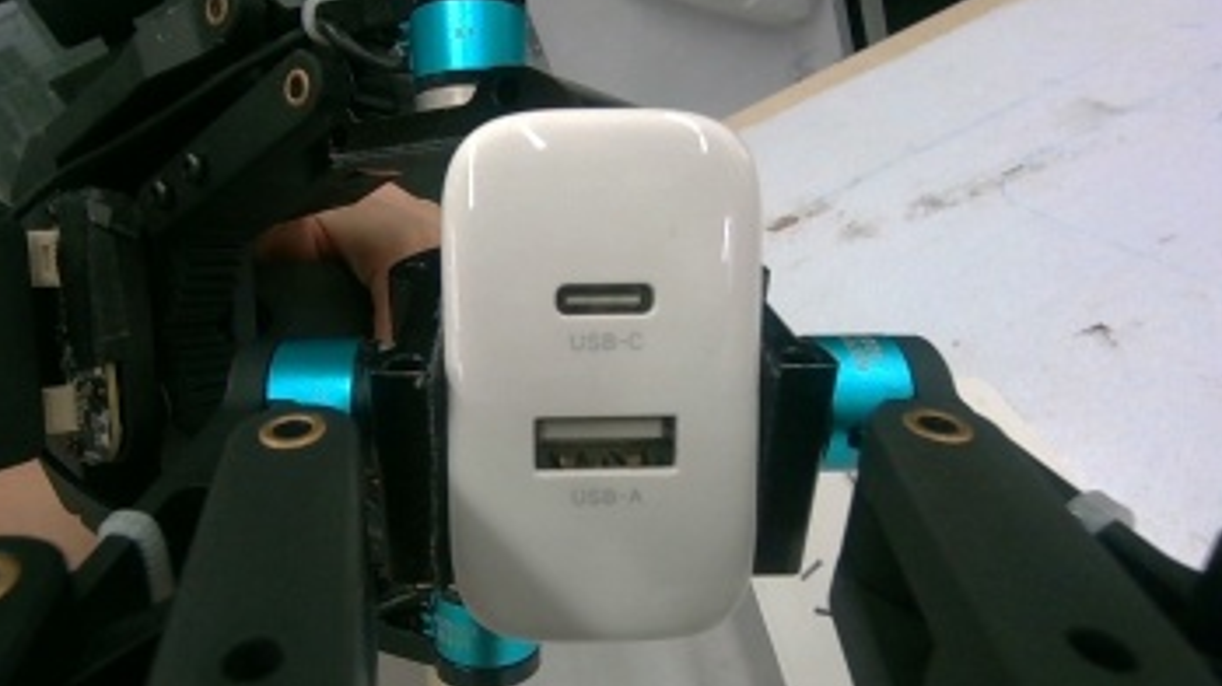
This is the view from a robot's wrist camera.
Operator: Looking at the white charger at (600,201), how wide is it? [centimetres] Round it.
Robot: approximately 4 cm
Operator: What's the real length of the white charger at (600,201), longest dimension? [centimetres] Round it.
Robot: approximately 6 cm
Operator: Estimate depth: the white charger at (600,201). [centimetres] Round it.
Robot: approximately 8 cm
